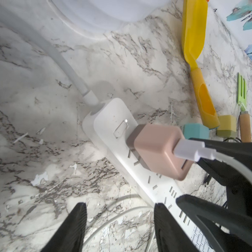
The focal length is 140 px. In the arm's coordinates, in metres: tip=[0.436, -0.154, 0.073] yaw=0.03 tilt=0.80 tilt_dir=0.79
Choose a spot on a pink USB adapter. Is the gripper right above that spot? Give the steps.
Pink USB adapter: pixel (158, 148)
Where the gripper would land: (84, 184)
Error right in the picture: about 0.031 m
Error up in the picture: about 0.037 m
Picture right, in the arm's axes = (cos(yaw), sin(yaw)) = (cos(0.03), sin(0.03)) = (1.000, 0.030)
Picture up, in the arm's axes = (-sin(yaw), cos(yaw)) = (-0.030, 1.000)
Move = error right * picture right + error up * picture up = 0.031 * (1.000, 0.030) + 0.037 * (-0.030, 1.000) = (0.030, 0.038) m
Goal = tip + move = (0.436, -0.154) + (0.030, 0.038) = (0.466, -0.116) m
Length of the move = sqrt(0.030^2 + 0.038^2) = 0.048 m
Lined up (within 0.02 m)? 0.048 >= 0.02, so no
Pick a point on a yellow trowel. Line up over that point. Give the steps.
Yellow trowel: pixel (197, 32)
Where the gripper would land: (84, 184)
Error right in the picture: about 0.182 m
Error up in the picture: about 0.206 m
Picture right, in the arm's axes = (cos(yaw), sin(yaw)) = (cos(0.03), sin(0.03)) = (1.000, 0.030)
Picture up, in the arm's axes = (-sin(yaw), cos(yaw)) = (-0.030, 1.000)
Move = error right * picture right + error up * picture up = 0.182 * (1.000, 0.030) + 0.206 * (-0.030, 1.000) = (0.176, 0.211) m
Goal = tip + move = (0.436, -0.154) + (0.176, 0.211) = (0.612, 0.057) m
Length of the move = sqrt(0.176^2 + 0.211^2) = 0.275 m
Lined up already (within 0.02 m)? 0.275 >= 0.02, so no
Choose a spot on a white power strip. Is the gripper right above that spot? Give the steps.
White power strip: pixel (112, 122)
Where the gripper would land: (84, 184)
Error right in the picture: about 0.013 m
Error up in the picture: about 0.057 m
Picture right, in the arm's axes = (cos(yaw), sin(yaw)) = (cos(0.03), sin(0.03)) = (1.000, 0.030)
Picture up, in the arm's axes = (-sin(yaw), cos(yaw)) = (-0.030, 1.000)
Move = error right * picture right + error up * picture up = 0.013 * (1.000, 0.030) + 0.057 * (-0.030, 1.000) = (0.011, 0.057) m
Goal = tip + move = (0.436, -0.154) + (0.011, 0.057) = (0.447, -0.097) m
Length of the move = sqrt(0.011^2 + 0.057^2) = 0.058 m
Lined up (within 0.02 m)? 0.058 >= 0.02, so no
